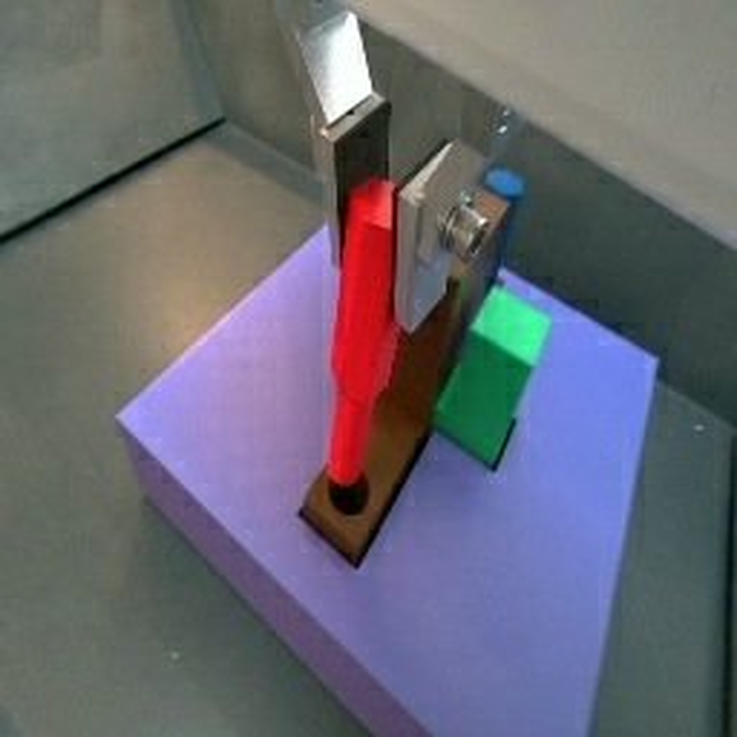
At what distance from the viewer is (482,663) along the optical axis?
17.9 cm

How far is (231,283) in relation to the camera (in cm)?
36.8

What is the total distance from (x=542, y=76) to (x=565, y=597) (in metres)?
0.183

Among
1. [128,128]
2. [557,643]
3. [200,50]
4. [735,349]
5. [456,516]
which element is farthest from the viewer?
[200,50]

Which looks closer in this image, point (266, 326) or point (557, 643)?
point (557, 643)

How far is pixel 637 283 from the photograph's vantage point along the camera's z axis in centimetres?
34.8

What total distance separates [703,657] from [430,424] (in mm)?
181

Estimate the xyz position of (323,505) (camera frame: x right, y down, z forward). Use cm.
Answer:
(-1.6, 4.5, 19.8)

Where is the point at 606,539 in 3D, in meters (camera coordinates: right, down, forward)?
(0.118, 0.062, 0.215)

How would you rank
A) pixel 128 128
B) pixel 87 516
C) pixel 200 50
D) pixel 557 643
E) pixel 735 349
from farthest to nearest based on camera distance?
pixel 200 50 > pixel 128 128 > pixel 735 349 > pixel 87 516 > pixel 557 643

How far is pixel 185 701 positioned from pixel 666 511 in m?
0.300

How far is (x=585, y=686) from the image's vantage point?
0.178 meters

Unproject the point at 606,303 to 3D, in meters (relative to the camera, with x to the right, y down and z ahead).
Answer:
(0.201, -0.039, 0.365)

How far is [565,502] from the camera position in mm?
224

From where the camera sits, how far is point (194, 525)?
0.739 feet

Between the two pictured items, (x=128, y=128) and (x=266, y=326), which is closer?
(x=266, y=326)

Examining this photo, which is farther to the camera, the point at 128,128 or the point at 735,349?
the point at 128,128

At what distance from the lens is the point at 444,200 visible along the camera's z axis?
0.107m

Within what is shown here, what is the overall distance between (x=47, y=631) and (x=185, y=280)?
21.0cm

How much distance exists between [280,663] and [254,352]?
12.3 centimetres

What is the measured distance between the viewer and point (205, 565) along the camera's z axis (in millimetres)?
243

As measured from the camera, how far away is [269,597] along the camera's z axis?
0.204 metres

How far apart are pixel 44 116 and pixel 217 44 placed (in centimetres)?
18.6
